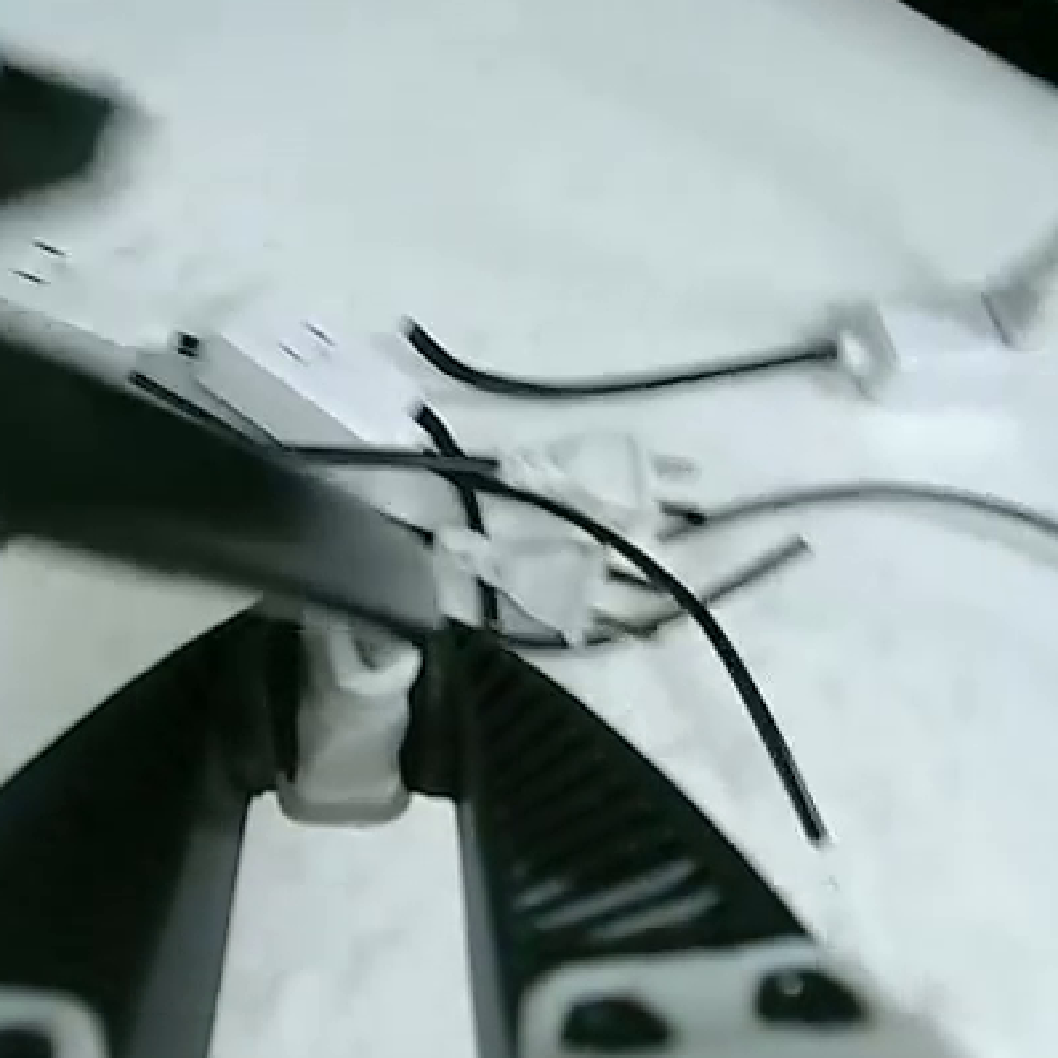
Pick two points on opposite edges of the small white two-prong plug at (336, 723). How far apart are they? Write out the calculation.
True size ≈ 1.1 cm
Opposite edges: (298, 717), (406, 736)
Size in the image = √((406 - 298)² + (736 - 717)²) = 110 px
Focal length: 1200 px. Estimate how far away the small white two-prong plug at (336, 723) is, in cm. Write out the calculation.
Depth = focal length × true size / size in the image = 1200 × 1.1 / 110 = 12.0 cm
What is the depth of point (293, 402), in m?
0.30
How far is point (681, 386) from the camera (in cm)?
32.9
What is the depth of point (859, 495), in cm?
31.2
